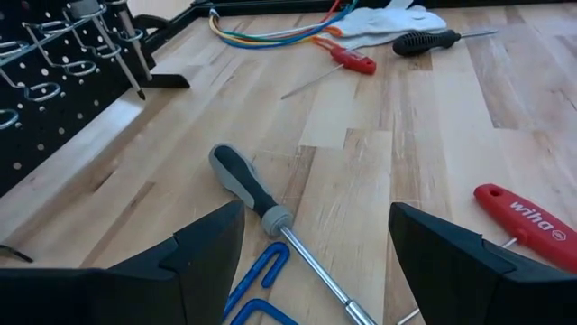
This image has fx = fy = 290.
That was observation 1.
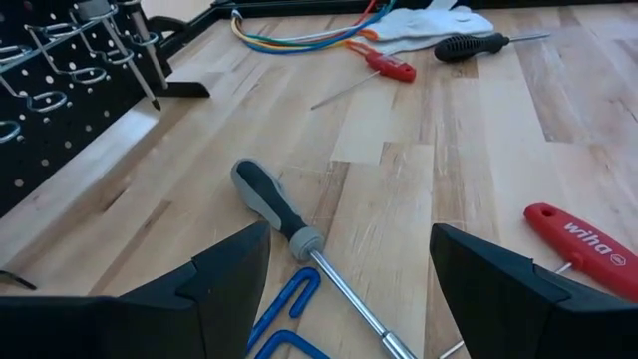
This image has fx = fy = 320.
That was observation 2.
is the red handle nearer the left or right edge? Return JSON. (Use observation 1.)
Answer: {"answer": "right"}
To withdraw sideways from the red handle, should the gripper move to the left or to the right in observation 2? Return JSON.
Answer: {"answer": "left"}
